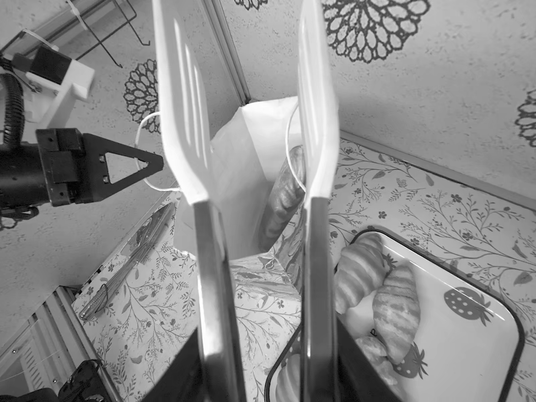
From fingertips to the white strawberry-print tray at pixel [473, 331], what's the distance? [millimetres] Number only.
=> 440
